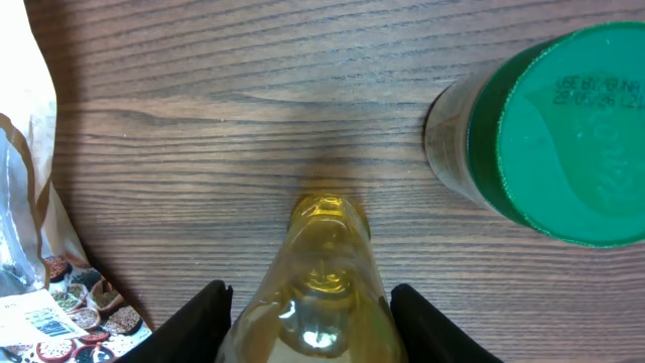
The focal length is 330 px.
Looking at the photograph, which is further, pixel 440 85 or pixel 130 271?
pixel 130 271

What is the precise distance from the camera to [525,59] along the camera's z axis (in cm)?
9.8

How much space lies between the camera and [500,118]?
0.315 ft

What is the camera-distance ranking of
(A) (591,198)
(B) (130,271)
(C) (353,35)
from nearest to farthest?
1. (A) (591,198)
2. (C) (353,35)
3. (B) (130,271)

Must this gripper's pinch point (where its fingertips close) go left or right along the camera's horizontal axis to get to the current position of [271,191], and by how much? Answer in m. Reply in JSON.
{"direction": "left", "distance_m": 0.027}

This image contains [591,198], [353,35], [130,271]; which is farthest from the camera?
[130,271]

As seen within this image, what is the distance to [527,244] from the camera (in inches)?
7.24

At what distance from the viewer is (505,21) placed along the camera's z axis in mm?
169

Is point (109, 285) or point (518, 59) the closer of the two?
point (518, 59)

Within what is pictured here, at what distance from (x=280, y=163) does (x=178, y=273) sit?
0.092 metres

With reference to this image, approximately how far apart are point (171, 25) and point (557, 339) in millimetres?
284

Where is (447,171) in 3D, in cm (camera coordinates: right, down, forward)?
(5.7, -0.4, 14.4)

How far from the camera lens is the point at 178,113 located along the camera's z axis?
18.4cm

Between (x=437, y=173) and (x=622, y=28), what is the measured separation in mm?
90

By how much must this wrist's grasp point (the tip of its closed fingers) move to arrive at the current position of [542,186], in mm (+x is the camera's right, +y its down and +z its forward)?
(67, -33, 3)

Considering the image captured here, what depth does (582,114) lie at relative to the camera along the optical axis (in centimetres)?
9.4

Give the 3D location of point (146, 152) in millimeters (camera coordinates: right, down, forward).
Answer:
(-100, -16, 188)

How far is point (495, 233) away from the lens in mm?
184

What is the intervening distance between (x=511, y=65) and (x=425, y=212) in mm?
98

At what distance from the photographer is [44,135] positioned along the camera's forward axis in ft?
0.534

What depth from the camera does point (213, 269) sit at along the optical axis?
7.69 inches

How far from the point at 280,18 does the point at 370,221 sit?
0.121 meters

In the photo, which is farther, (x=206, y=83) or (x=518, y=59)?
(x=206, y=83)

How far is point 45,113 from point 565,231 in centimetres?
22.6

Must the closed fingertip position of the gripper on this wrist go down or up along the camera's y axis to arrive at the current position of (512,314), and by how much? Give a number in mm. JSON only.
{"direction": "down", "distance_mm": 44}

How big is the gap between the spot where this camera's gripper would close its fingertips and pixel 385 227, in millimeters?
100

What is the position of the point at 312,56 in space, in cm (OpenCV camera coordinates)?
(-0.4, -6.6, 17.6)
